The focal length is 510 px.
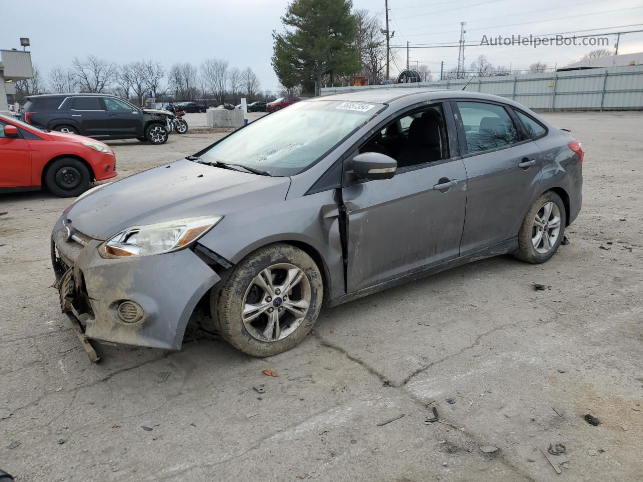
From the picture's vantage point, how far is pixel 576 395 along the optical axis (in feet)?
9.20

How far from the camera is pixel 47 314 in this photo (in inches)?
152

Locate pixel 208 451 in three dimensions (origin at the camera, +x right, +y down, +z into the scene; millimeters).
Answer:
(-534, 995, 2393)

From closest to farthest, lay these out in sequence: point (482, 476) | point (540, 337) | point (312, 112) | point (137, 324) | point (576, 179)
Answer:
1. point (482, 476)
2. point (137, 324)
3. point (540, 337)
4. point (312, 112)
5. point (576, 179)

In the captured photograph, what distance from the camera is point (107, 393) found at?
2.84 meters

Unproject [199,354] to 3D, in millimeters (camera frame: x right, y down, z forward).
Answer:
(-788, 733, 3270)

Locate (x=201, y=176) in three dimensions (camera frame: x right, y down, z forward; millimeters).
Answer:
(-842, -450, 3551)

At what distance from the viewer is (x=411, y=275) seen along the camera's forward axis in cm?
386

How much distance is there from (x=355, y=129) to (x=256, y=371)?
5.86ft

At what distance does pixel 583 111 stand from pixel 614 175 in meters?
25.8

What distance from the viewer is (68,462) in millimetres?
2324

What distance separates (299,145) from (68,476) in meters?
2.46

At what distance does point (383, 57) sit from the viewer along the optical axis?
229ft

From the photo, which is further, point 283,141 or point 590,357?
point 283,141

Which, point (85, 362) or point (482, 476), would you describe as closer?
point (482, 476)

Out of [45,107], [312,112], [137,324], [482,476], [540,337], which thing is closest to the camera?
[482,476]

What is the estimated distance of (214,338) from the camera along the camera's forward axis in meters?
3.29

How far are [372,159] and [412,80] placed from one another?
1495 inches

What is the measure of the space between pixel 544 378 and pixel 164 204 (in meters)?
2.50

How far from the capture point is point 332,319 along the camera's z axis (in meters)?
3.77

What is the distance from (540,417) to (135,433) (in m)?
2.06

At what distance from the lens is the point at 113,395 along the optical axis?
2.83m

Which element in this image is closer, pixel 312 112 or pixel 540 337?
pixel 540 337
